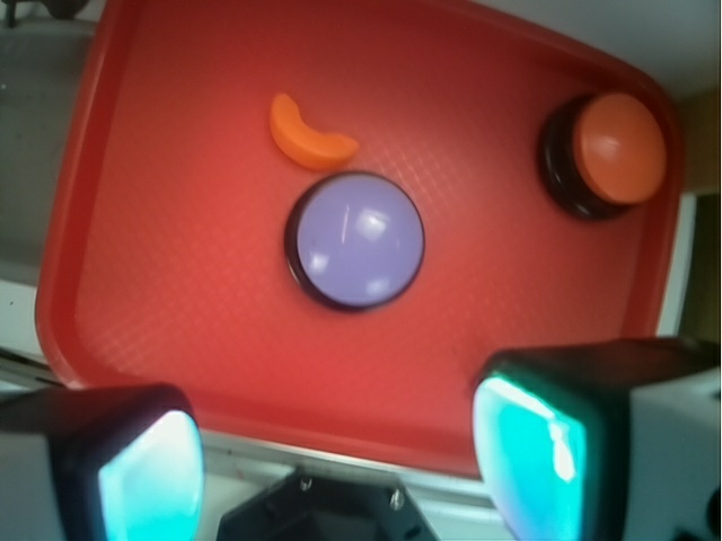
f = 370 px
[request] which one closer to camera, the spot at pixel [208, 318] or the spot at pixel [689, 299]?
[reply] Should be the spot at pixel [208, 318].
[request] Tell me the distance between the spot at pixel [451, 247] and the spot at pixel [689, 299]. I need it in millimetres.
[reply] Looks like 208 millimetres.
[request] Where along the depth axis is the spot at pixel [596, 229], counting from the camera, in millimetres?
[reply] Somewhere near 256 millimetres.
